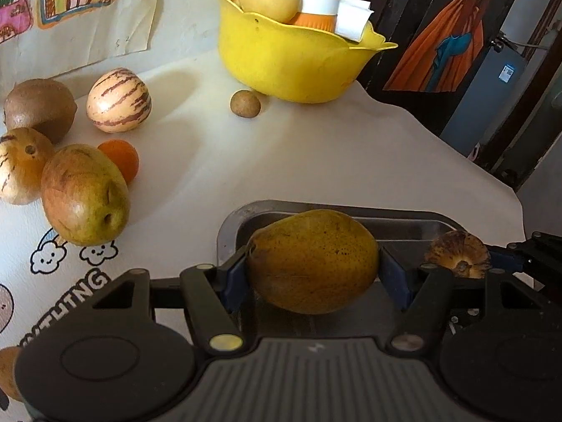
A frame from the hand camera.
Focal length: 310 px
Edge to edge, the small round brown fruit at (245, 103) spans 1.2 in.
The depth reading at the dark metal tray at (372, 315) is 6.9 in.
